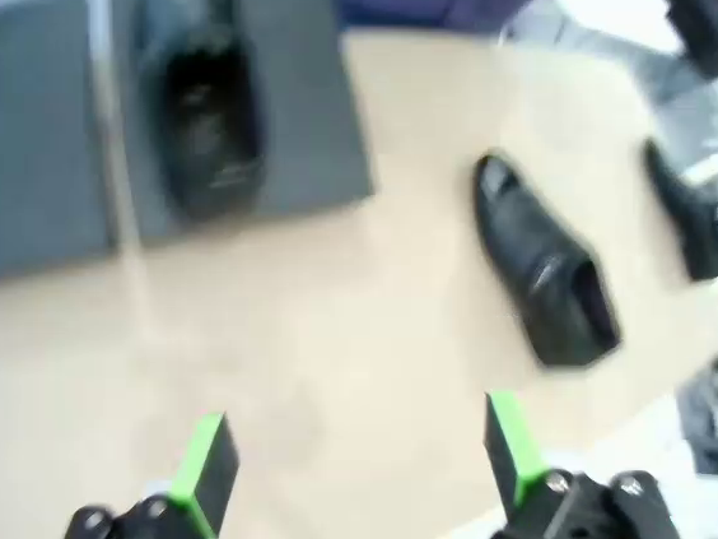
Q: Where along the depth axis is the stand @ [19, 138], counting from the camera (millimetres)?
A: about 286 mm
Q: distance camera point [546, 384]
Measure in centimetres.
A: about 48.8 cm
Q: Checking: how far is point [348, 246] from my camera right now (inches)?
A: about 17.7 in
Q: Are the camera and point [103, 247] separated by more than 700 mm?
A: no
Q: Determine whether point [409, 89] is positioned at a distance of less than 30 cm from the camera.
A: no
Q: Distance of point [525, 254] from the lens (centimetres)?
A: about 46.2 cm
